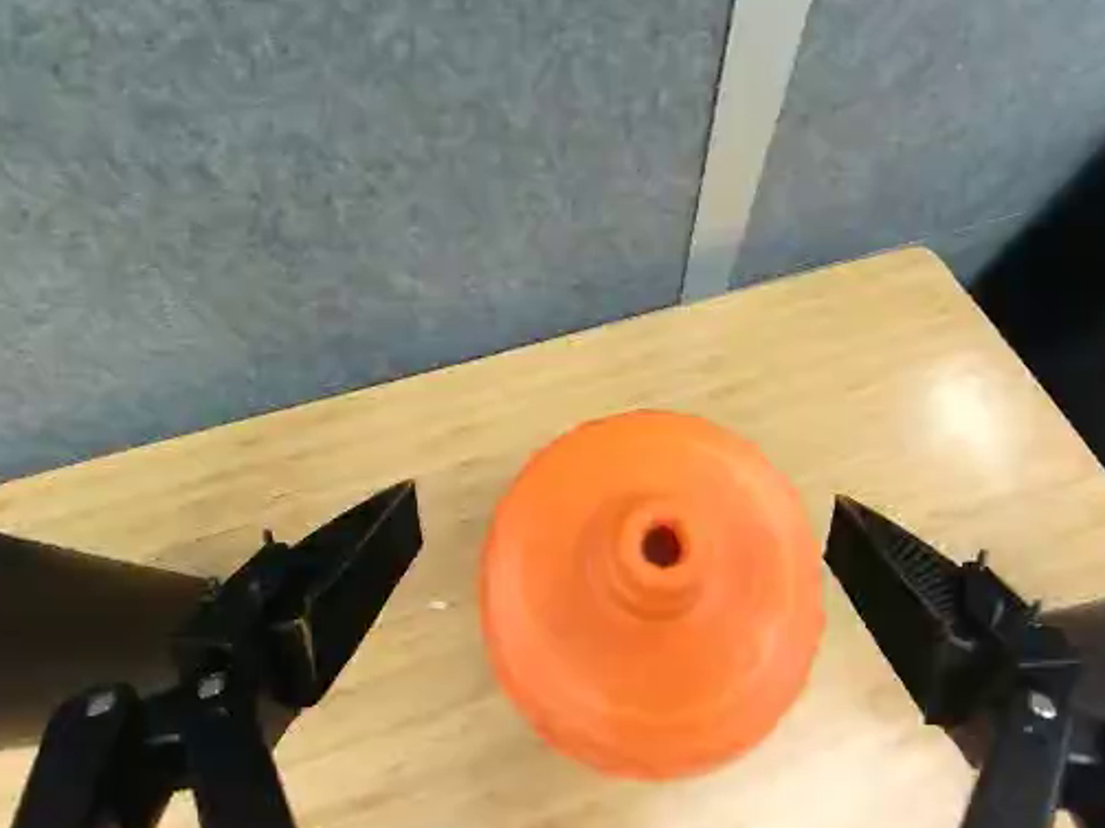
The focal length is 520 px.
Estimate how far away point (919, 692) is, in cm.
12.6
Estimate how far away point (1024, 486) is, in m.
0.320
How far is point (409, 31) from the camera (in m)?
0.207
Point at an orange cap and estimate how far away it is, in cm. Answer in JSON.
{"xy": [653, 567], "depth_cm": 8.6}
